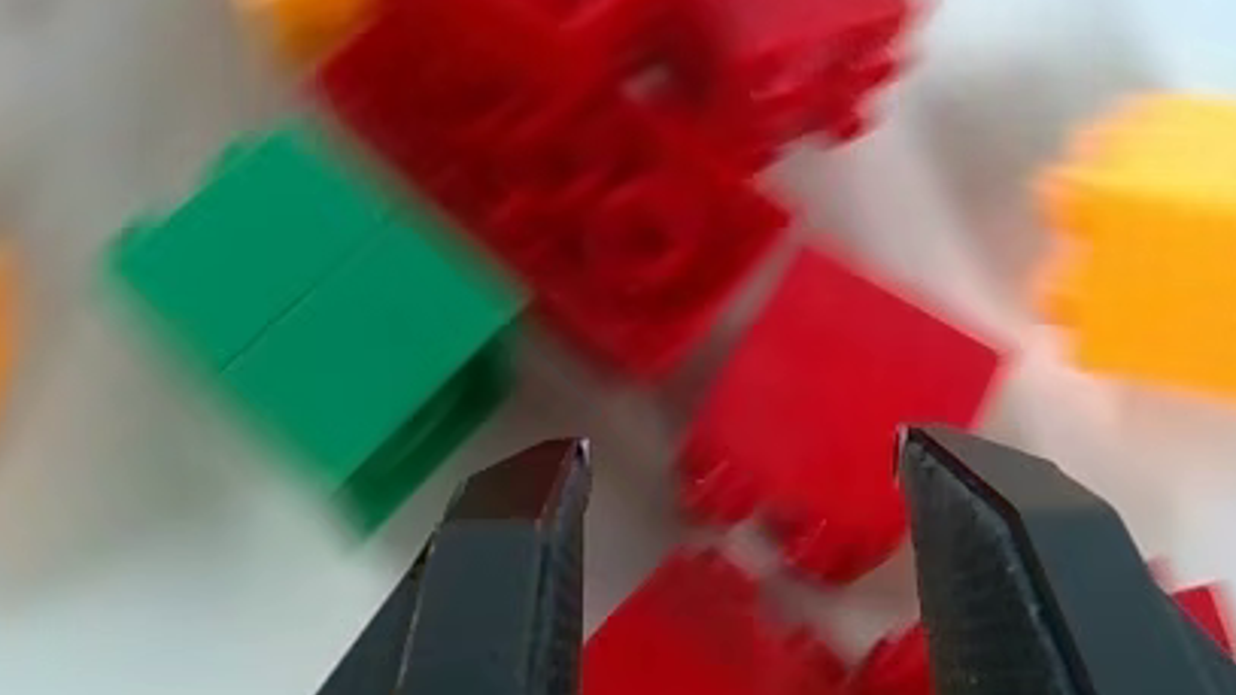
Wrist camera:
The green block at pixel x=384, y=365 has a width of 1.2 inches.
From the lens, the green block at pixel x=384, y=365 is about 5.3 inches away.
